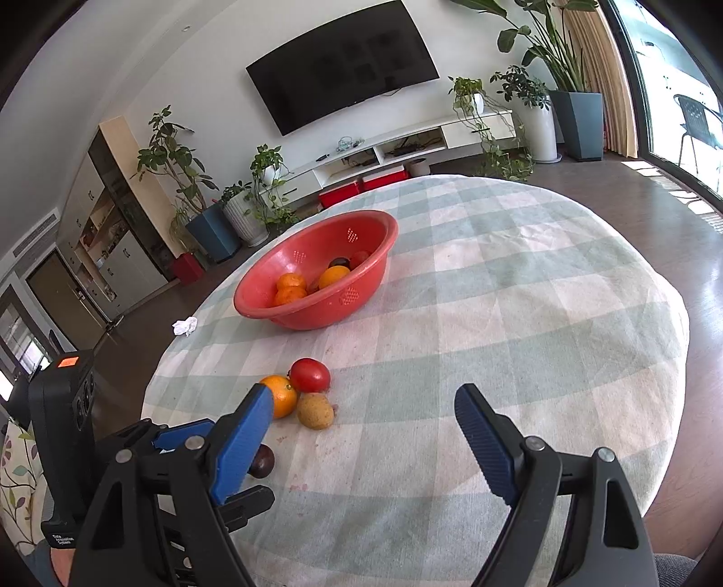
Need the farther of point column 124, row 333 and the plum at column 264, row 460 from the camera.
Point column 124, row 333.

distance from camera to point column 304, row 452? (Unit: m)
0.185 metres.

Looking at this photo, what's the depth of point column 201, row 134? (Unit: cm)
190.7 centimetres.

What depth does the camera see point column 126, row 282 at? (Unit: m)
3.034 metres.

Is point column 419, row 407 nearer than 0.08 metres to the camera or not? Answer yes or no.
No.

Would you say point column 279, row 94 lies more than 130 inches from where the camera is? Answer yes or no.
No.

